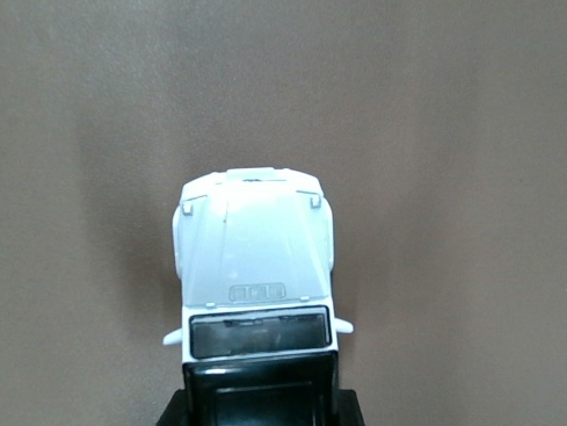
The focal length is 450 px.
In this image, the depth of the point at (315, 420) is roughly 0.125 m.
Between the point at (161, 4) and the point at (235, 343), the one closer to the camera is the point at (235, 343).
The point at (555, 43) is at a depth of 0.173 m.
The point at (88, 87) lies at roughly 0.158 m from the camera.
In this image, the depth of the point at (340, 297) is roughly 0.173 m.
The distance between the lens and the point at (197, 351) is 0.125 m.
